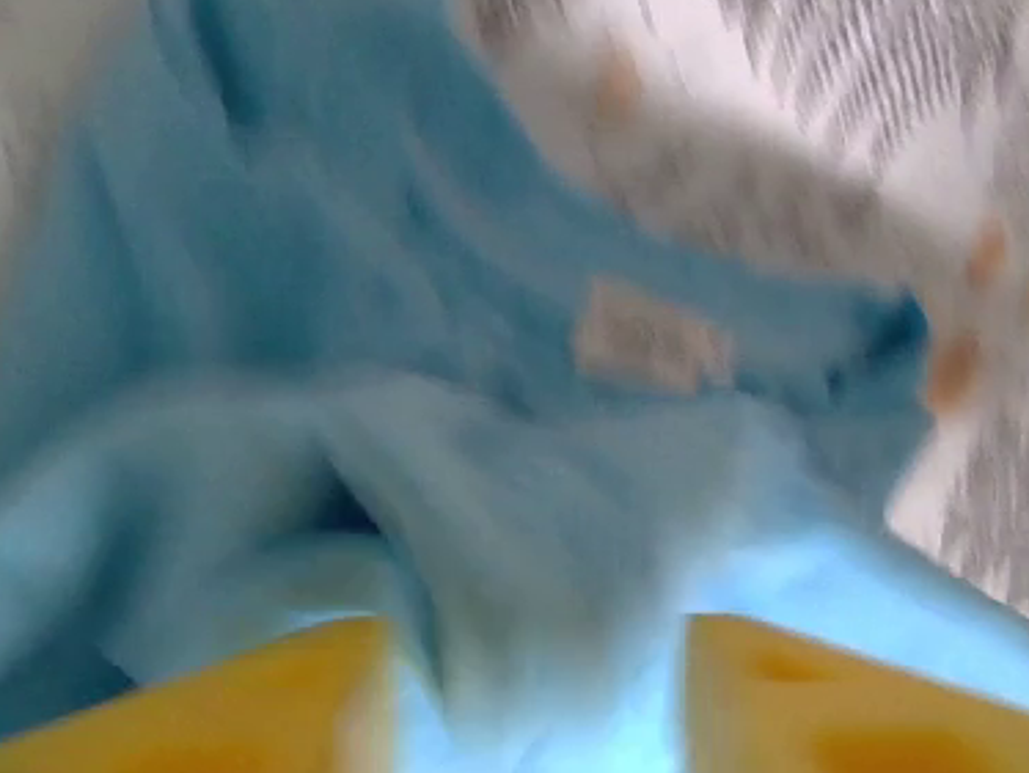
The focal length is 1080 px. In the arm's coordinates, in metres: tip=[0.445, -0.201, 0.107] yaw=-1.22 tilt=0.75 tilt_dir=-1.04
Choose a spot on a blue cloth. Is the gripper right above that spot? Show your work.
Blue cloth: at (279, 394)
Spot straight below the gripper: (230, 447)
Error right in the picture ~ 0.010 m
Error up in the picture ~ 0.003 m
Picture right, in the arm's axes = (cos(yaw), sin(yaw)) = (cos(-1.22), sin(-1.22)) = (0.344, -0.939)
Picture up, in the arm's axes = (-sin(yaw), cos(yaw)) = (0.939, 0.344)
Move = error right * picture right + error up * picture up = 0.010 * (0.344, -0.939) + 0.003 * (0.939, 0.344) = (0.006, -0.008) m
Goal = tip + move = (0.445, -0.201) + (0.006, -0.008) = (0.451, -0.209) m
Length of the move = sqrt(0.006**2 + (-0.008)**2) = 0.010 m
Lined up (within 0.02 m)? 0.010 < 0.02, so yes
